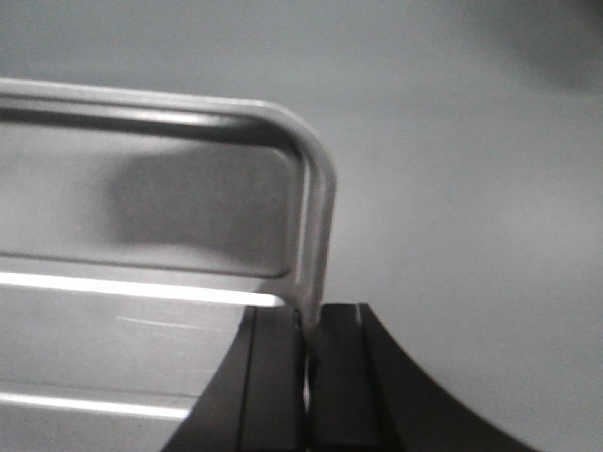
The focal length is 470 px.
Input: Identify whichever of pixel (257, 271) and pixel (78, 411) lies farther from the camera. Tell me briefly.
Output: Pixel (78, 411).
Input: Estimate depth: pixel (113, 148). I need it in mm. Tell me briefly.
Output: Estimated at 124 millimetres.
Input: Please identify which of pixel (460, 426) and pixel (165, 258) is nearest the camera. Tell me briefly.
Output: pixel (460, 426)
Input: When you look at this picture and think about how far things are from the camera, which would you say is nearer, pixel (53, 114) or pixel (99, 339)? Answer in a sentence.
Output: It looks like pixel (53, 114) is nearer.
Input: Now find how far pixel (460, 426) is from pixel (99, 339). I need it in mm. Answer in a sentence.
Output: The distance is about 115 millimetres.
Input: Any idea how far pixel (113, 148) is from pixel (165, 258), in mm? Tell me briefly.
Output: Close to 34 millimetres.
